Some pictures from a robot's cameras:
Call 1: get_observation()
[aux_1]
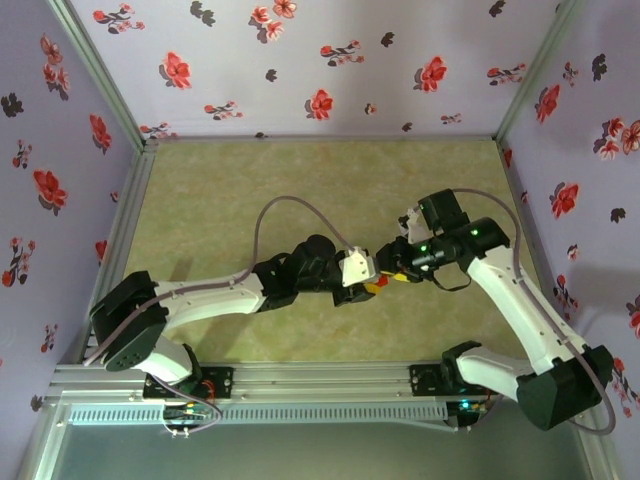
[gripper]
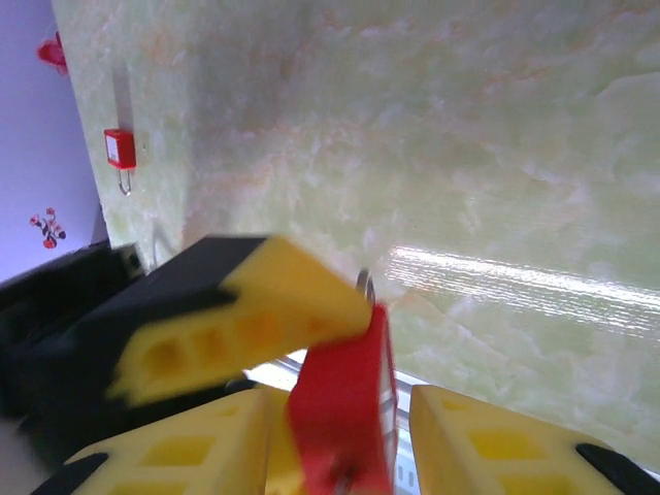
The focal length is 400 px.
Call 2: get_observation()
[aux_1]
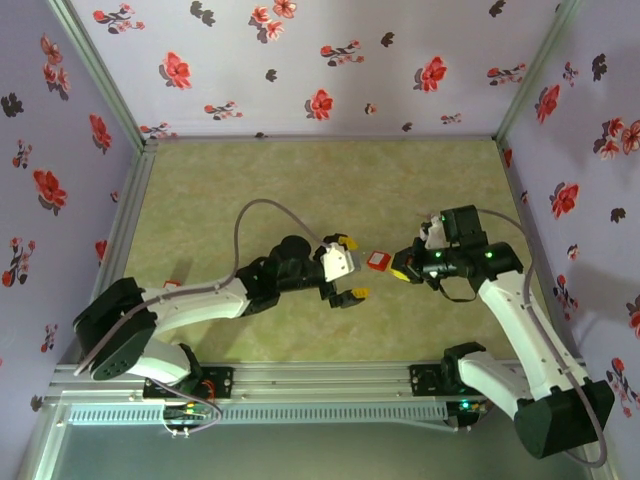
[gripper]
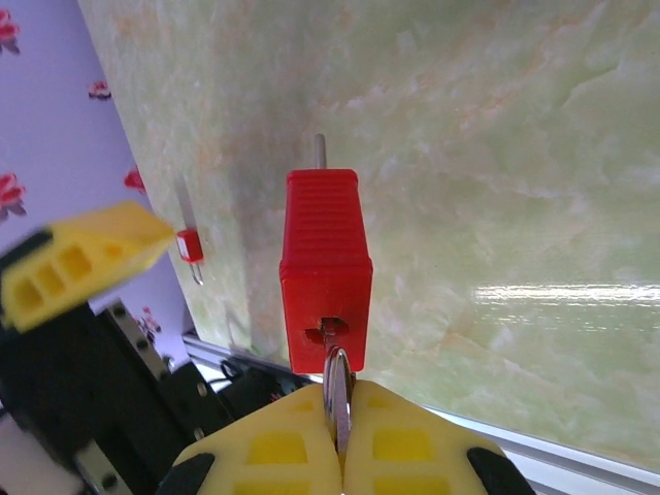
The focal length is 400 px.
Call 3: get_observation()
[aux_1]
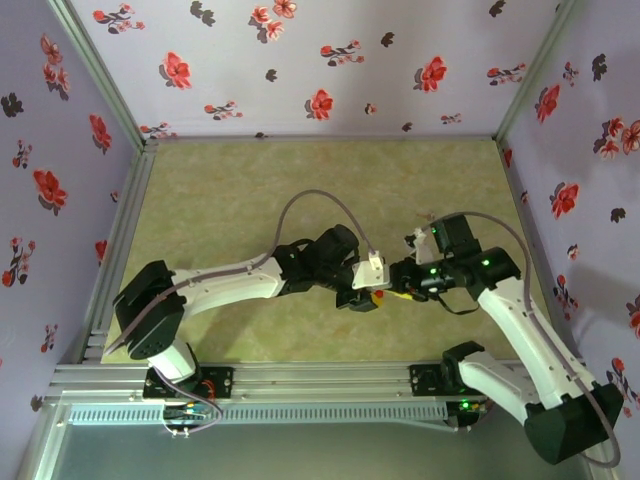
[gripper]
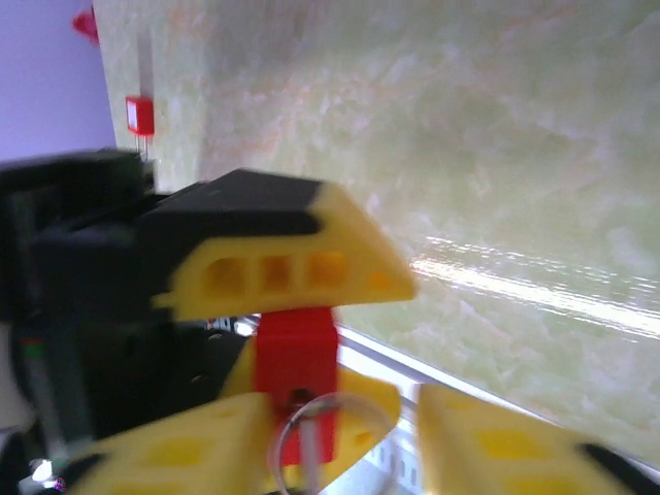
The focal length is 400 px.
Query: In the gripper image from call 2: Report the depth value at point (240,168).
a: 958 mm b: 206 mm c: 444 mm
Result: c
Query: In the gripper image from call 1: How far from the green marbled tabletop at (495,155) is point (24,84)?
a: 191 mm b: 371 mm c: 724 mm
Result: c
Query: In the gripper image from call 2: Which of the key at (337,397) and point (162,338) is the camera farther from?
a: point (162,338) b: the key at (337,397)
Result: a
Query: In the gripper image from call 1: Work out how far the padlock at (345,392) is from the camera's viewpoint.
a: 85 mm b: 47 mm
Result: a
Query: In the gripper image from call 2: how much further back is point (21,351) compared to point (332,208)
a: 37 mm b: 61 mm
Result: b
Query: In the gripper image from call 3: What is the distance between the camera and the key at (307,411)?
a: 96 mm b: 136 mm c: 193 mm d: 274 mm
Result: a
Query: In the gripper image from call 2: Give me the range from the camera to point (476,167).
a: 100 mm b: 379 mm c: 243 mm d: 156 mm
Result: c
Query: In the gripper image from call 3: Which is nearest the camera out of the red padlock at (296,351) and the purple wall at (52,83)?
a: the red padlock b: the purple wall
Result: a
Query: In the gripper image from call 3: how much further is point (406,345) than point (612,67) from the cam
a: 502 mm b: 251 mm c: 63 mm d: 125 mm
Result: d
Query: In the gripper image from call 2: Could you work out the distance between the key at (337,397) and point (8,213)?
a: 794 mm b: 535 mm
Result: a
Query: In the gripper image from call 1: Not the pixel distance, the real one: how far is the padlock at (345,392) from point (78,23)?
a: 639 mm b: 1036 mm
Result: a
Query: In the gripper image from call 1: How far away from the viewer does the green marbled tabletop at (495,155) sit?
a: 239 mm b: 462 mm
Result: a
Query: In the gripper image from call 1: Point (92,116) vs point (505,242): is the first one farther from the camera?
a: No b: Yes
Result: b
